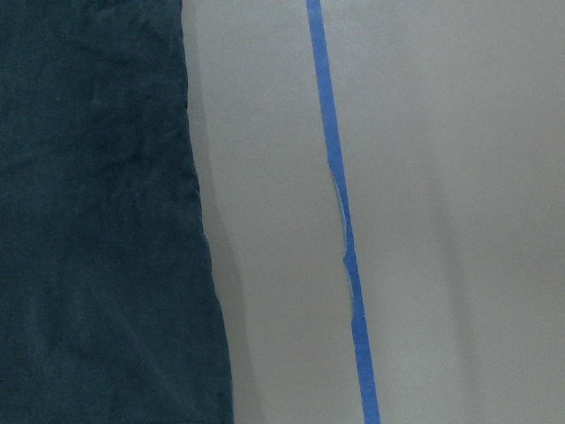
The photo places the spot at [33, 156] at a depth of 28.7 centimeters.
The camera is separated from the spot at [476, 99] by 27.7 centimeters.
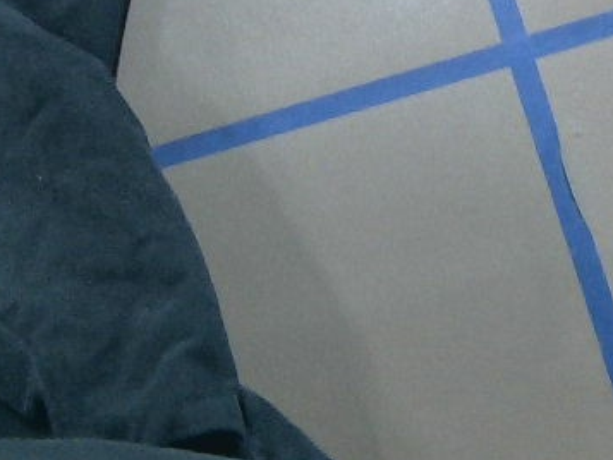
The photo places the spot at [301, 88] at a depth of 31.5 centimeters.
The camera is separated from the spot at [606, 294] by 29.1 centimeters.
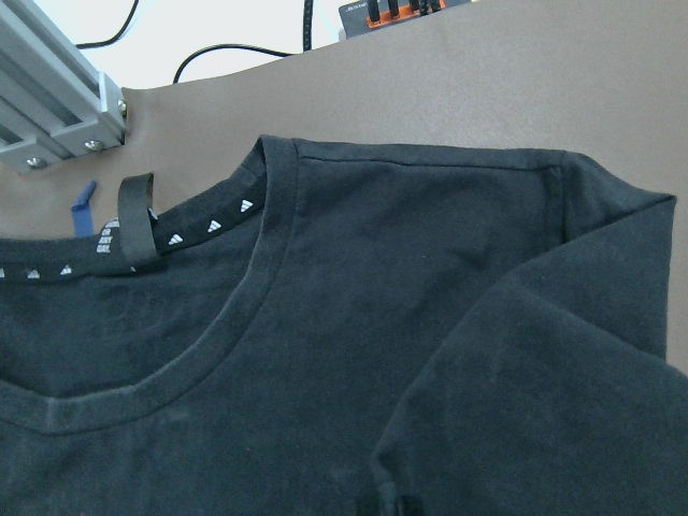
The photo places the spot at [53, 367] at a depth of 23.8 centimeters.
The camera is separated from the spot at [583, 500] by 18.1 centimeters.
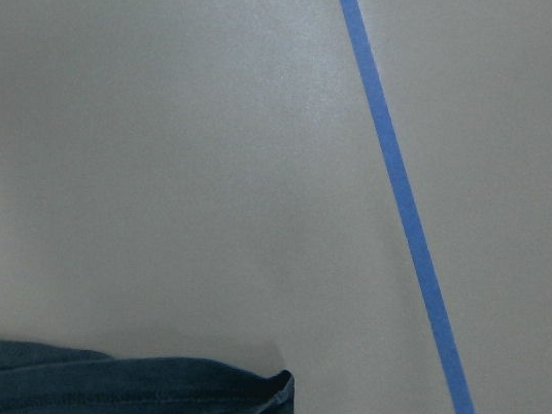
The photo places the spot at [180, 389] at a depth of 24.5 centimeters.
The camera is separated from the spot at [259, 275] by 26.1 centimeters.
